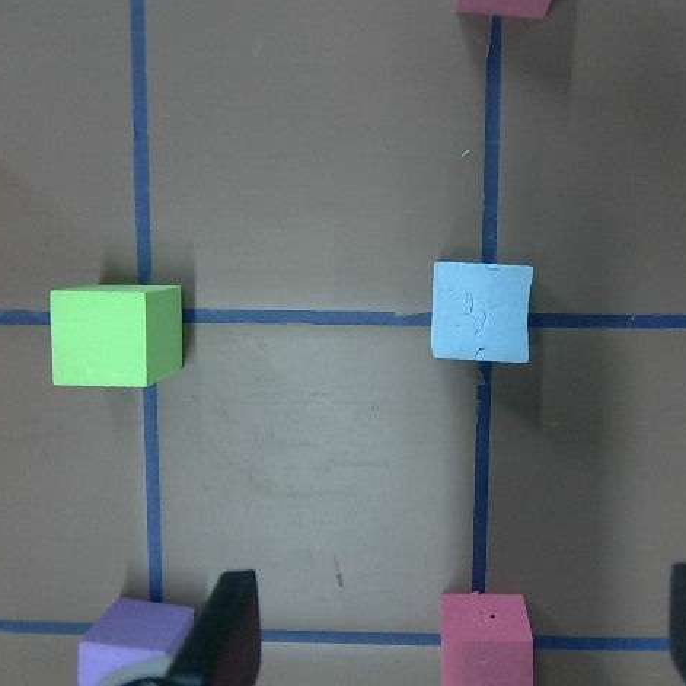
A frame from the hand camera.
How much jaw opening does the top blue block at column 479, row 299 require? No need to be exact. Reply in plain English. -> 6 cm
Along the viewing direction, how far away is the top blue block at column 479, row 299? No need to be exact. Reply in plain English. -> Roughly 41 cm from the viewpoint.
